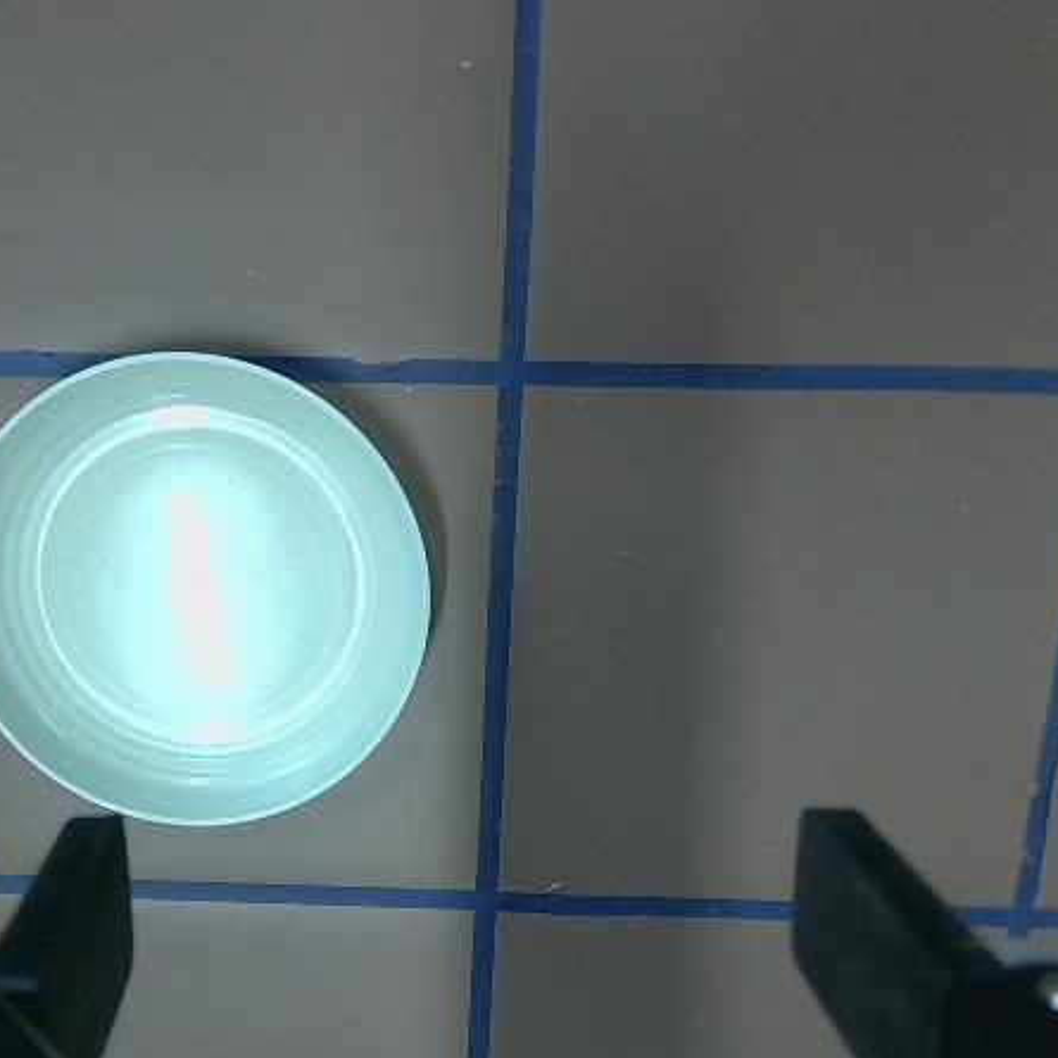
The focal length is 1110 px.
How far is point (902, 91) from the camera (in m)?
0.418
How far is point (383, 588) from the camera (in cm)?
45.7
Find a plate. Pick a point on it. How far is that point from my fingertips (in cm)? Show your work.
Where the fingertips would meet: pixel (459, 837), depth ≈ 15.9 cm
Plate: pixel (189, 576), depth ≈ 46.7 cm
Forward = object depth - fingertip depth = 46.7 - 15.9 = 30.8 cm
Right of the fingertips ≈ -9.2 cm
Down from the fingertips ≈ -3.5 cm
Total distance = √(forward² + right² + down²) = √(30.8² + (-9.2)² + (-3.5)²) = 32.3 cm
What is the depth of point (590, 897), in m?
0.503
